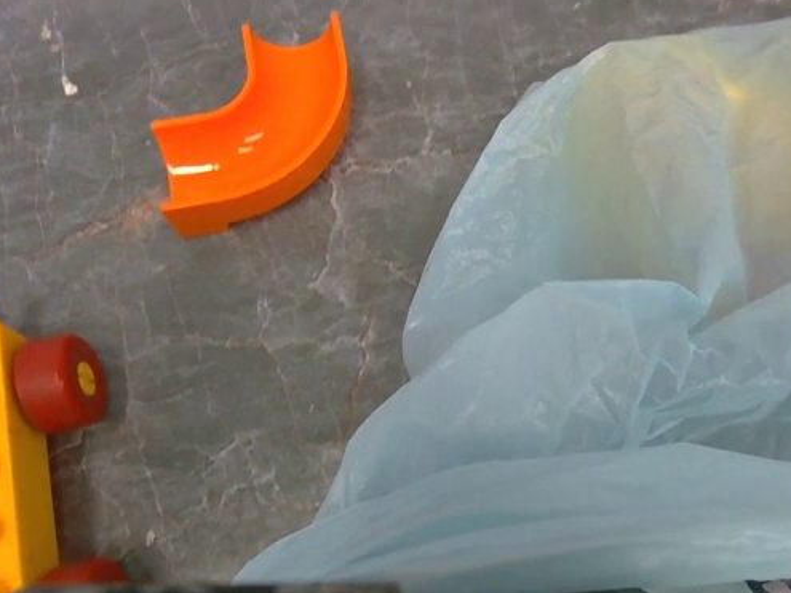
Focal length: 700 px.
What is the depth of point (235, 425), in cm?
20.7
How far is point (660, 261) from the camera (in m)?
0.188
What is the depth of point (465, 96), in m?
0.245
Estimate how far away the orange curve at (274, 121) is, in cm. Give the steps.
Real span ~ 6.1 cm
Opposite edges: (156, 139), (351, 111)
Span in the image = sqrt((351 - 156)**2 + (139 - 111)**2) = 197 px
Distance from the camera = focal length * real span / span in the image = 700 * 6.1 / 197 = 21.7 cm
